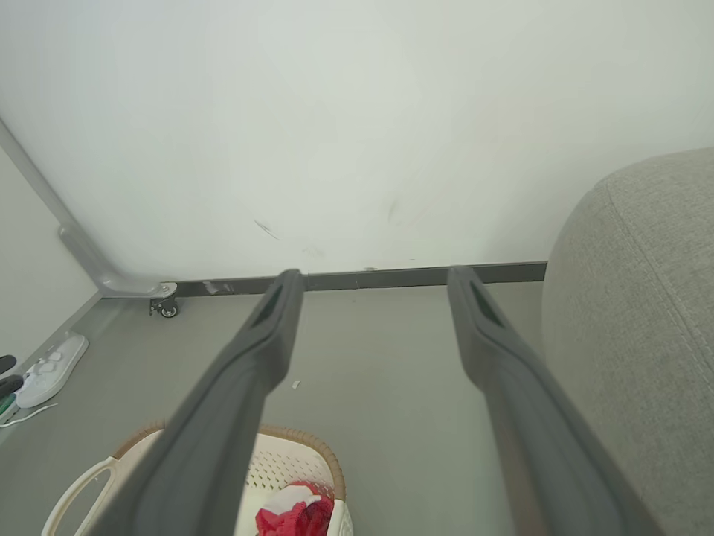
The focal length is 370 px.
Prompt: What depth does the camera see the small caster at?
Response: Depth: 0.810 meters.

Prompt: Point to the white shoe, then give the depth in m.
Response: (55, 368), 0.724 meters

